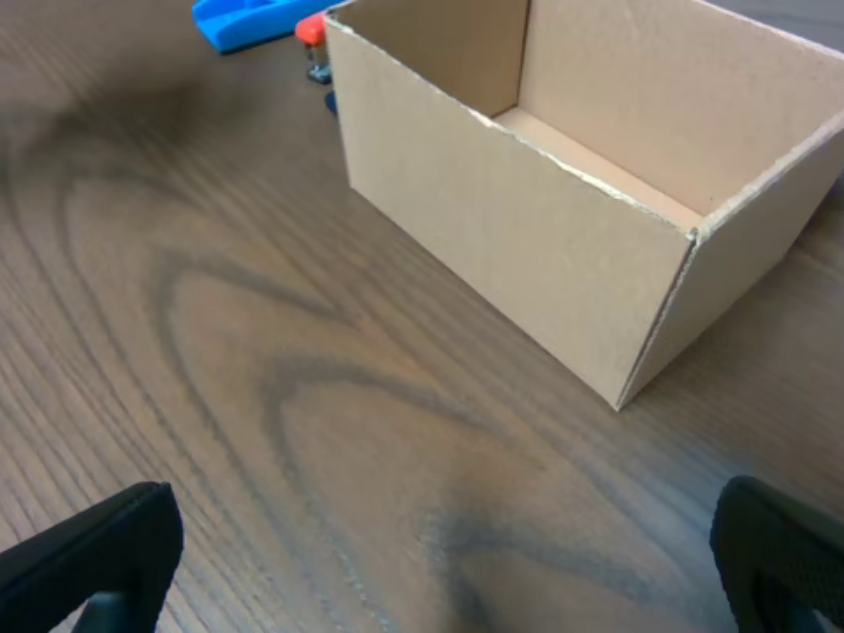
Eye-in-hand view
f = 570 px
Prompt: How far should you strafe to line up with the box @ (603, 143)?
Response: Approximately 9.0 centimetres to the right.

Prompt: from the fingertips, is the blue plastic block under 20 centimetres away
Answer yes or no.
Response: no

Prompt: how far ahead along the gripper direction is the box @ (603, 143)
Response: 25.7 centimetres from the fingertips.

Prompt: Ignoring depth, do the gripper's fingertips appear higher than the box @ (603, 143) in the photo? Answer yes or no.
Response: No.

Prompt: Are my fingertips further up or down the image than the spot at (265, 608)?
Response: In the image, the fingertips appear further up.

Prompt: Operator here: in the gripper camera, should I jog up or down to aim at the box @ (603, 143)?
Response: The gripper should go up.

